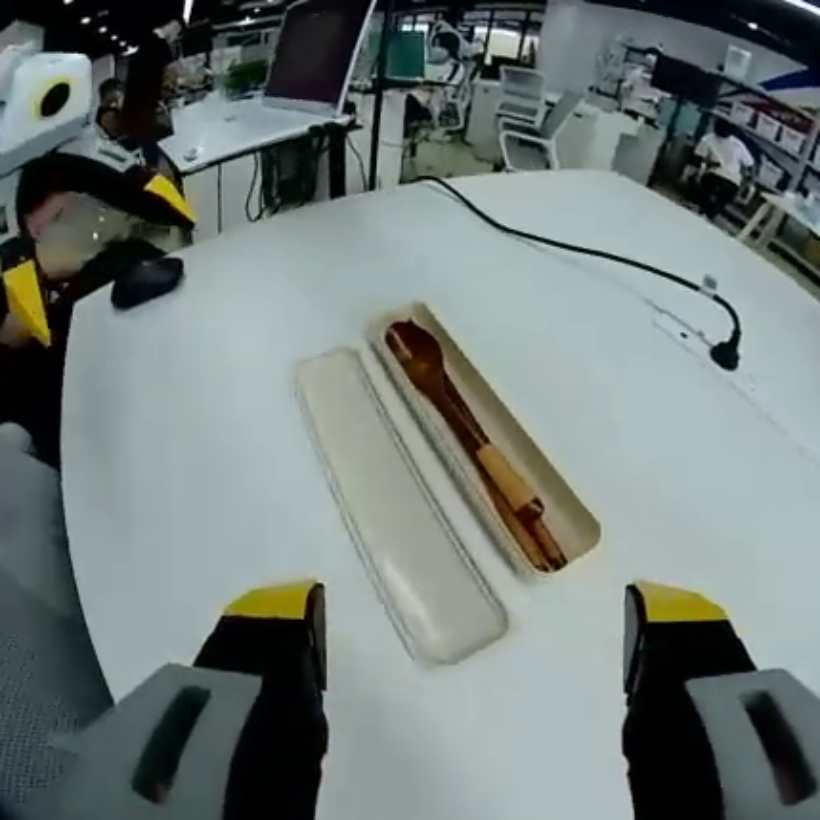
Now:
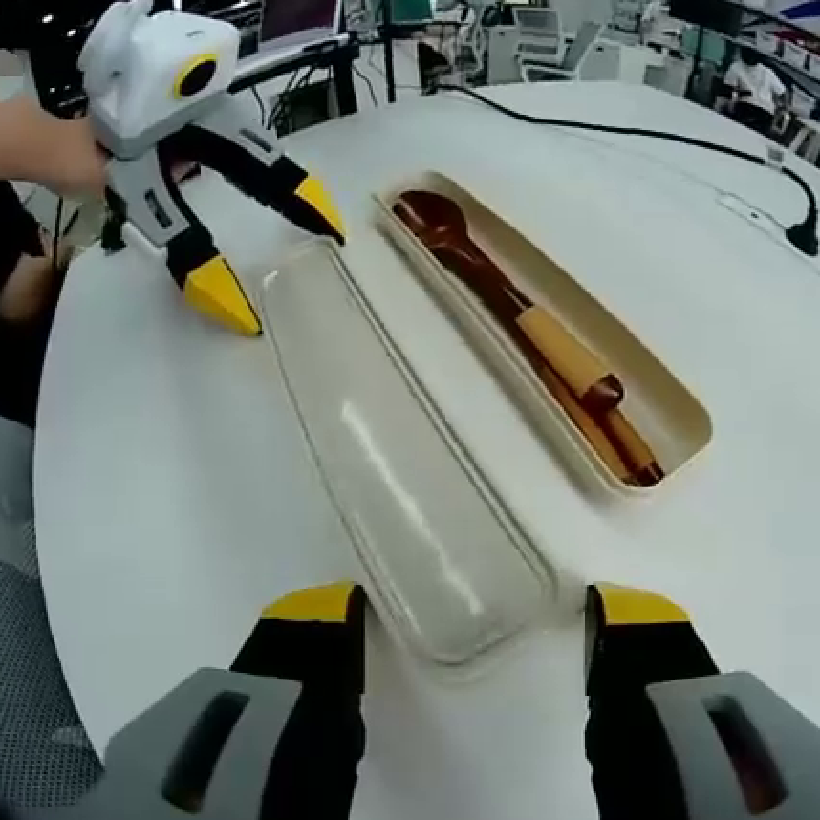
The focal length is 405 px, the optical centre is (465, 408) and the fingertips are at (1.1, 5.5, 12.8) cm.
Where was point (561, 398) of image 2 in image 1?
[502, 511]
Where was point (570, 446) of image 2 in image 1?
[505, 543]
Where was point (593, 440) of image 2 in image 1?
[520, 540]
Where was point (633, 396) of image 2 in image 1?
[551, 510]
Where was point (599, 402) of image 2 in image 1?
[528, 514]
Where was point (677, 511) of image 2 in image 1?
[576, 587]
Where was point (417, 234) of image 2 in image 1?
[402, 363]
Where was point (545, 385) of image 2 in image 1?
[492, 501]
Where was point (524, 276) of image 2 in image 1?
[483, 413]
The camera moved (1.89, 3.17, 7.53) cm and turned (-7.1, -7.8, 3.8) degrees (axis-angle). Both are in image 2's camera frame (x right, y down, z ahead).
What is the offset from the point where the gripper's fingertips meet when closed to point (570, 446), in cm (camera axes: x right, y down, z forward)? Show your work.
Same point in image 1: (505, 543)
Lens distortion: too large to triangulate
Depth by eye ≈ 13.8 cm
Right of the camera = (x − centre x) × depth ÷ focal length = (570 − 465) × 13.8 ÷ 405 = 3.6 cm
Down from the camera = (y − centre y) × depth ÷ focal length = (446 − 408) × 13.8 ÷ 405 = 1.3 cm
Offset = (right, down, depth) − fingertips = (3.6, 1.3, 13.8) − (1.1, 5.5, 12.8) = (2.5, -4.2, 1.0) cm
Is that point where the fingertips would close? no
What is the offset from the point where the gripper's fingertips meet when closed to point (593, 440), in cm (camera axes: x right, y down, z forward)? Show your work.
Same point in image 1: (520, 540)
Lens distortion: too large to triangulate
Depth by eye ≈ 13.8 cm
Right of the camera = (x − centre x) × depth ÷ focal length = (593 − 465) × 13.8 ÷ 405 = 4.4 cm
Down from the camera = (y − centre y) × depth ÷ focal length = (440 − 408) × 13.8 ÷ 405 = 1.1 cm
Offset = (right, down, depth) − fingertips = (4.4, 1.1, 13.8) − (1.1, 5.5, 12.8) = (3.3, -4.4, 1.0) cm
Is that point where the fingertips would close? no
